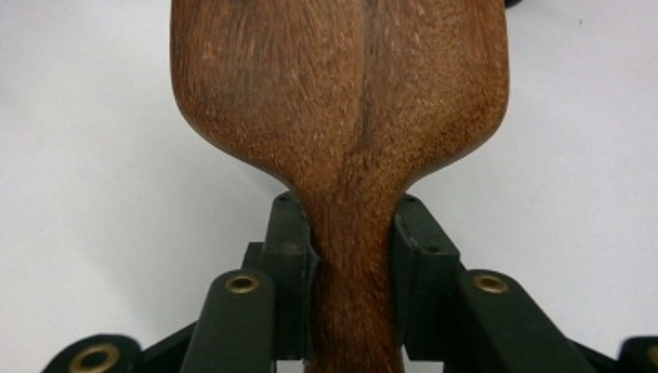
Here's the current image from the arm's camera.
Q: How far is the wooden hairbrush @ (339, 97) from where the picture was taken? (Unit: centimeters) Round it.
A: 7
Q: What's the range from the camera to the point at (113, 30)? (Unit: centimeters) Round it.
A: 23
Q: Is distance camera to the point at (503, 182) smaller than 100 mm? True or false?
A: False.
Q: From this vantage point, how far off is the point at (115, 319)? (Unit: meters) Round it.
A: 0.15
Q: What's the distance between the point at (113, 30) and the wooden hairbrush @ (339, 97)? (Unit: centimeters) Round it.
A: 22
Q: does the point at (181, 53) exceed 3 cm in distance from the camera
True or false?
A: True.
